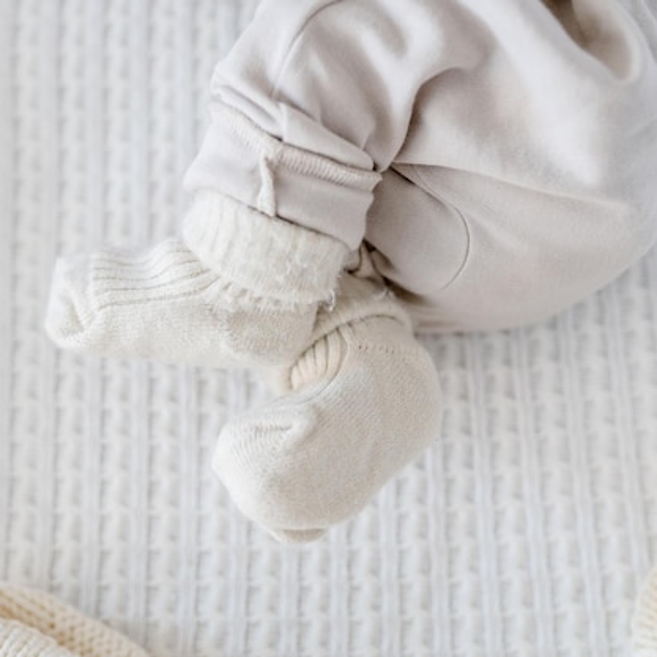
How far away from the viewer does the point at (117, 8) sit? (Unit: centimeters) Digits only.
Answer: 61.6
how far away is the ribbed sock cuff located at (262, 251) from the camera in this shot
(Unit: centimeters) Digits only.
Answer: 48.7
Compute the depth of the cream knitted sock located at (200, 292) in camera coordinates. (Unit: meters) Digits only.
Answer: 0.498
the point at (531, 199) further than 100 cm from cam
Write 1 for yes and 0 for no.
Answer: 0
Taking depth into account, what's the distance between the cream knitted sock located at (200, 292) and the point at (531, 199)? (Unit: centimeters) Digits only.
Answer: 11.5
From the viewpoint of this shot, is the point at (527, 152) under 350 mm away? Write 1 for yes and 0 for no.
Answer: 0
